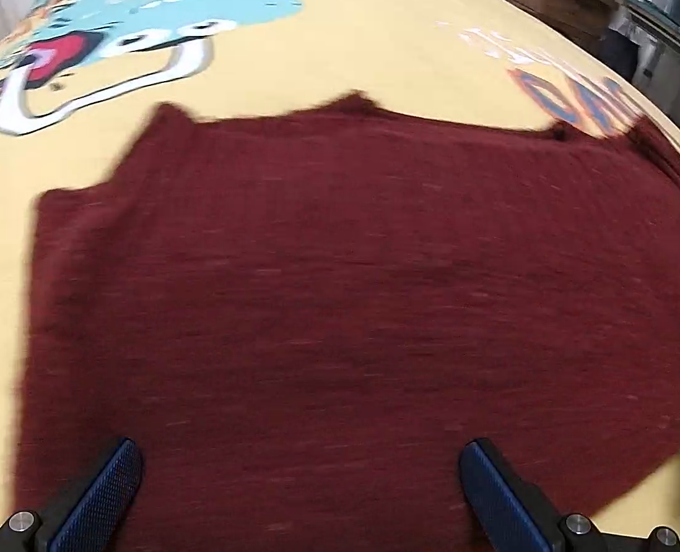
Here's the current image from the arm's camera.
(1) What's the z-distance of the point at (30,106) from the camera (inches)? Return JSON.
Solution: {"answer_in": 9.5}
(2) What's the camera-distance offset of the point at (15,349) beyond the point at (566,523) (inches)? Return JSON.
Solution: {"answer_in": 2.2}
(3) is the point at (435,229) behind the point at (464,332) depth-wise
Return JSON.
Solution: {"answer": true}
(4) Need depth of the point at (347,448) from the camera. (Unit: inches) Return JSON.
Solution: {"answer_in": 4.2}
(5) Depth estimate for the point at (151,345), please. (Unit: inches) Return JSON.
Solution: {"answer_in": 4.5}
